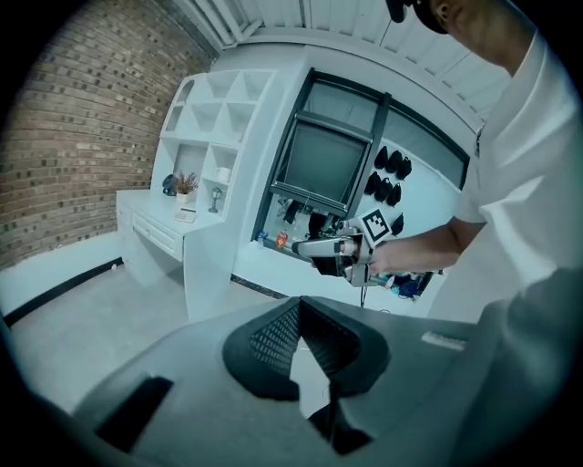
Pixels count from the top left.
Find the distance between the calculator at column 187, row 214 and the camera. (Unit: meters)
0.719 m
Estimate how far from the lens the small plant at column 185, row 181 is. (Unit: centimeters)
87.2 cm
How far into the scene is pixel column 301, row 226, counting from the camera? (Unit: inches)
64.7 in
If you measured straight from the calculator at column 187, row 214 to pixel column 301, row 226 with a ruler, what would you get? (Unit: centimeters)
118.4 cm
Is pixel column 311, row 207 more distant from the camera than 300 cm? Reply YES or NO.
NO
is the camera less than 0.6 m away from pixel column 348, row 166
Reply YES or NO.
NO
